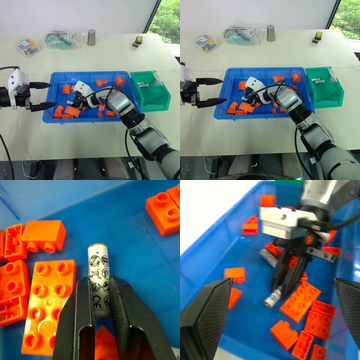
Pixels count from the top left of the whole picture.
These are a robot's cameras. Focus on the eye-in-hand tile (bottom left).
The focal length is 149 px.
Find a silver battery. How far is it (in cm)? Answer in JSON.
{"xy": [99, 278], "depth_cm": 9.7}
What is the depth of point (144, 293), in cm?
10.8
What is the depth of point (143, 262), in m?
0.117
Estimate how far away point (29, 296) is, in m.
0.110
